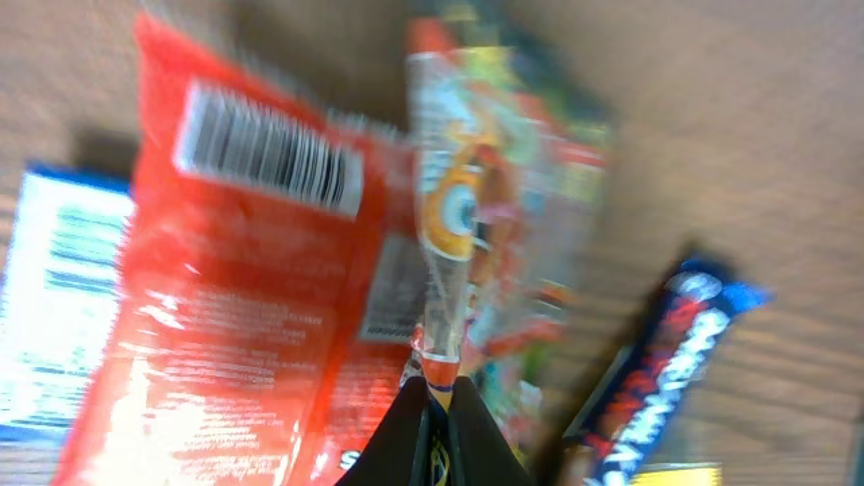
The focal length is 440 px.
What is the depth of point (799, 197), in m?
0.208
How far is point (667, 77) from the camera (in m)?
0.184
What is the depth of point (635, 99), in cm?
18.1
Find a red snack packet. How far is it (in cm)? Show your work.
Location: (247, 382)
Edges: (124, 254), (419, 307)
Apparent size = √((419 − 124)² + (307 − 254)²) = 300 px
Actual size ≈ 7.3 cm
Distance from the camera = focal length × actual size ÷ apparent size = 440 × 7.3 ÷ 300 = 10.7 cm
